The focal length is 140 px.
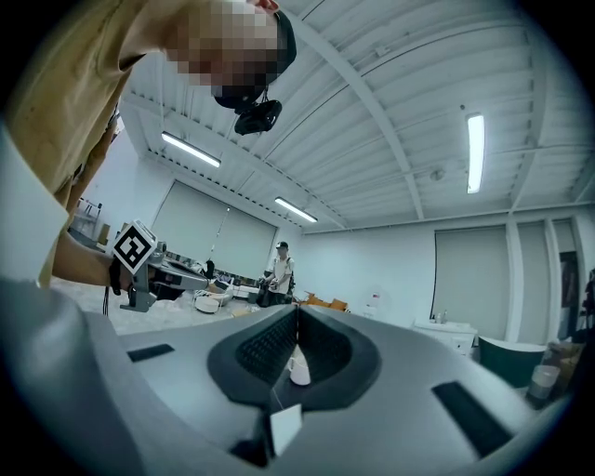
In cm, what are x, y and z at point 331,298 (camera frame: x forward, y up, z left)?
(334.2, -162.7, -88.4)

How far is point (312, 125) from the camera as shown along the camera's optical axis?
142.0 centimetres

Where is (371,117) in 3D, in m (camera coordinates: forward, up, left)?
(1.115, 1.242, -0.787)

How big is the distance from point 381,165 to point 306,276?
11.653ft

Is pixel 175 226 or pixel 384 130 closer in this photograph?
pixel 384 130

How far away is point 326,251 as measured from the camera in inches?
158.45

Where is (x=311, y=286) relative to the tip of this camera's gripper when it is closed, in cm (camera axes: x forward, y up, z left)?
(384.3, -146.0, -45.0)

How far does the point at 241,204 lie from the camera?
3894mm

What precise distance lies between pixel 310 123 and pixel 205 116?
59.98 inches

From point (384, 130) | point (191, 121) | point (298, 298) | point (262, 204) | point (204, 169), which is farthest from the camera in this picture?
point (262, 204)

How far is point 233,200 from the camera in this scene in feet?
12.371

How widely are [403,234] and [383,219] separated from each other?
532 mm

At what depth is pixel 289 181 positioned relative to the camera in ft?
8.406

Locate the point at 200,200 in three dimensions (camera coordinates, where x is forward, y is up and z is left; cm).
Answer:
(338.2, 96.7, 266.9)

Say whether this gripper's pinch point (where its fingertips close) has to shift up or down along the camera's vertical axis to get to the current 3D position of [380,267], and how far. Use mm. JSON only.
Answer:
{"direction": "down", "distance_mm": 637}

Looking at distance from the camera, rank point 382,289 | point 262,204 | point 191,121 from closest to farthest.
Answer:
point 191,121
point 382,289
point 262,204

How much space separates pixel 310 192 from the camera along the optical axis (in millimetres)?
2839

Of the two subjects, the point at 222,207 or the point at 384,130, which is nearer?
the point at 384,130

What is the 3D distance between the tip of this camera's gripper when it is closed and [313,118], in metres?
1.851

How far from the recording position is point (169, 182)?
2843 mm

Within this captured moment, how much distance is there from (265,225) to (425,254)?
424.3 centimetres

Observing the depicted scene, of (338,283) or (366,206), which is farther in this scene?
(338,283)

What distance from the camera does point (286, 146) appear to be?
1.815m

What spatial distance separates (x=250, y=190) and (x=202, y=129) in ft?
6.052

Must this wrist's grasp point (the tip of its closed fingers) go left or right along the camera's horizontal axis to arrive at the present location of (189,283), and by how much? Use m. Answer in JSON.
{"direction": "left", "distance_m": 0.195}

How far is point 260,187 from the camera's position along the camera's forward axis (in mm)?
3124

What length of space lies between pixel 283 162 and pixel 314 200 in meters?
1.090
